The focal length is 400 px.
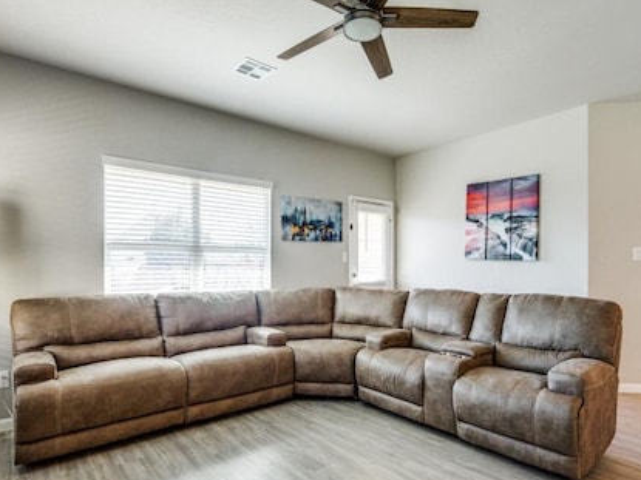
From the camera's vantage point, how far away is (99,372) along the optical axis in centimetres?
275

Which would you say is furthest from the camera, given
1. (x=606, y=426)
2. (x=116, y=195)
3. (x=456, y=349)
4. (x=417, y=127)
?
(x=417, y=127)

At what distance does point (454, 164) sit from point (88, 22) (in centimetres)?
411

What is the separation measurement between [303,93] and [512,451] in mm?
3397

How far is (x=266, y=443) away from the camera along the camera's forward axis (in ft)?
8.79

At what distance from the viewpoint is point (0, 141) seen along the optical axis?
3230 millimetres

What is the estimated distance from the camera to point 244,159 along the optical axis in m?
4.53

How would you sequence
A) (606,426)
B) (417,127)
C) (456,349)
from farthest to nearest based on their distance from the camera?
(417,127) → (456,349) → (606,426)

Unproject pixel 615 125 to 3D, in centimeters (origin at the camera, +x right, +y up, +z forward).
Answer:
(297, 113, 390)

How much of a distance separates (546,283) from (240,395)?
11.0 feet

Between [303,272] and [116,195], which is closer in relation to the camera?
[116,195]

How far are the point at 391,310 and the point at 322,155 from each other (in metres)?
2.30

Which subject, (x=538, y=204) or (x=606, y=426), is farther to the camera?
(x=538, y=204)

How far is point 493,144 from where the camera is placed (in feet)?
15.7

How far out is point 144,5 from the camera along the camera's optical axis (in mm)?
2605

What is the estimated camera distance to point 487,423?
7.85 ft

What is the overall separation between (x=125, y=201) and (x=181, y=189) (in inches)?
21.1

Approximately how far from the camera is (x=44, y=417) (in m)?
2.42

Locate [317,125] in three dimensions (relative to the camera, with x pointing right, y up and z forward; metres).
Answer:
(-0.02, 1.33, 4.79)

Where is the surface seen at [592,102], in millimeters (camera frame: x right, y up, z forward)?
(2733, 1363, 3923)

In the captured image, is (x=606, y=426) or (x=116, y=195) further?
(x=116, y=195)

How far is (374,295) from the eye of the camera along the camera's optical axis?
4278 mm

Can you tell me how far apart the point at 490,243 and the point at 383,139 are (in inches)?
75.1
